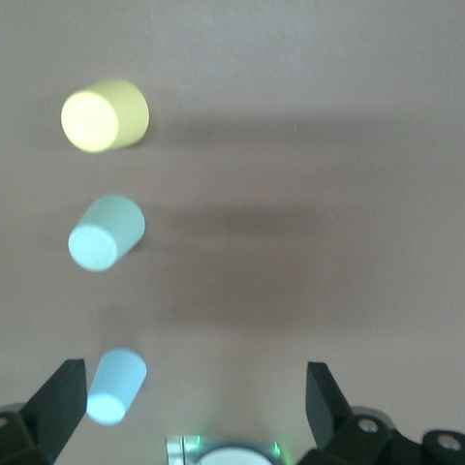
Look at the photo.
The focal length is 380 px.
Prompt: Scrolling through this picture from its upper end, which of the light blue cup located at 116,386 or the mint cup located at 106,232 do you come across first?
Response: the mint cup

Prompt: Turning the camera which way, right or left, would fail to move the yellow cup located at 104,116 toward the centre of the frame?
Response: right

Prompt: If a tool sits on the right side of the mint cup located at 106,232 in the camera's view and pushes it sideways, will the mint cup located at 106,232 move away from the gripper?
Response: yes

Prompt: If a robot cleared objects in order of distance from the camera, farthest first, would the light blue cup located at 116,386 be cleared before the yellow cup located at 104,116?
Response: yes

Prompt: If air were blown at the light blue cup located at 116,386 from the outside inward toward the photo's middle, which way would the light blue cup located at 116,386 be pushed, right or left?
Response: right

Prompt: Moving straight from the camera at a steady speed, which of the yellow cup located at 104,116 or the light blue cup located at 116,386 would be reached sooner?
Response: the yellow cup

